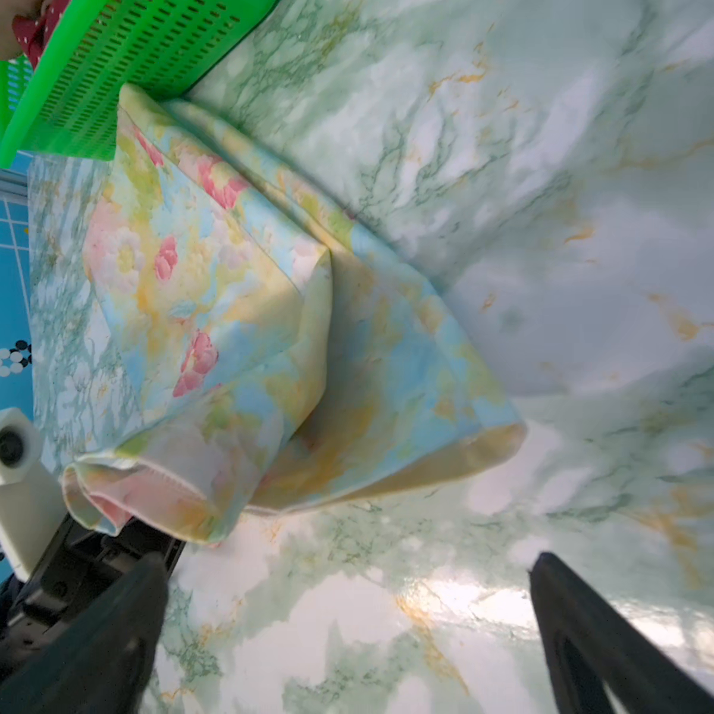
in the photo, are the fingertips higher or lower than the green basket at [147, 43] Lower.
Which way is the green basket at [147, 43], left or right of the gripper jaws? Left.
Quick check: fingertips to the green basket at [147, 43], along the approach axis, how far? 252mm.
